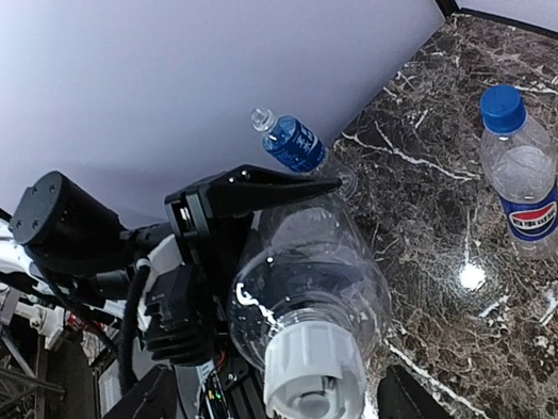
With view-space z negative in front of the camera, would the white cap located at 314,377 or the plain blue cap located at 504,113 have a z of smaller magnitude? Select the white cap located at 314,377 or the plain blue cap located at 504,113.
(A) the white cap (B) the plain blue cap
Answer:
A
If a robot sorting these two by position mixed up its rule and ordered them left-to-right instead of right-to-left, which comes first, the white cap located at 314,377 or the bottle located at 518,148?
(A) the white cap (B) the bottle
Answer:
A
Consider two statements: the white cap located at 314,377 is to the right of the bottle located at 518,148, and the white cap located at 314,377 is to the left of the bottle located at 518,148. Which statement fails, the second claim or the first claim?
(A) the first claim (B) the second claim
Answer:
A
If you slide a card upward over the picture from the bottom, which of the bottle located at 518,148 or the white cap located at 314,377 disappears later?
(A) the bottle (B) the white cap
Answer:
A
Sharing only one half of the picture, right or left, which half would mostly leave out the plain blue cap located at 504,113?
(A) left (B) right
Answer:
A
With focus locked on the white cap located at 314,377, does the plain blue cap located at 504,113 sit in front of the focus or behind the focus?
(A) behind the focus (B) in front of the focus
Answer:
A
